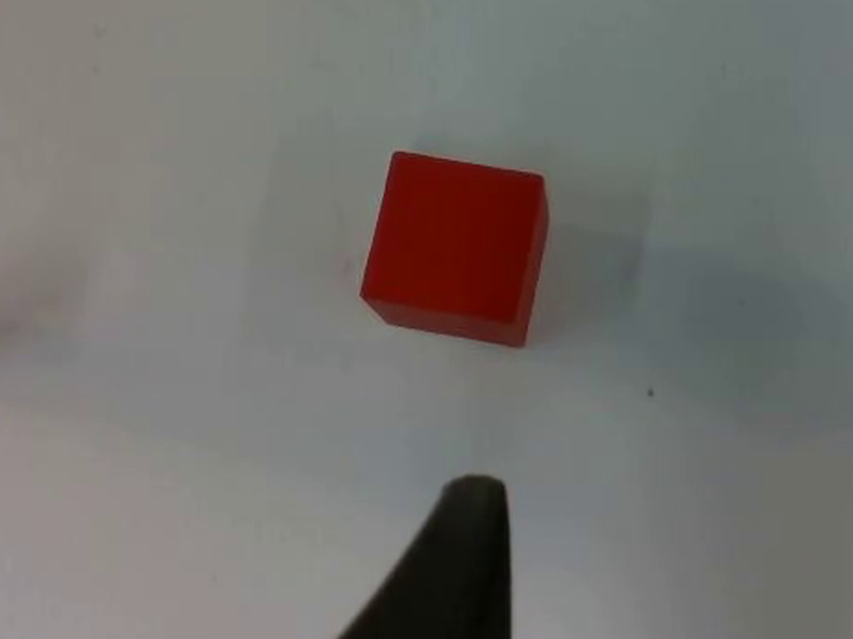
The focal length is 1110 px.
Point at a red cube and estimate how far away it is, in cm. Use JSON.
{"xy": [455, 258], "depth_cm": 33.4}
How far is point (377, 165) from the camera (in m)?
0.40
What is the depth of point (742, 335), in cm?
37.6
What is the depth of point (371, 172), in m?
0.40
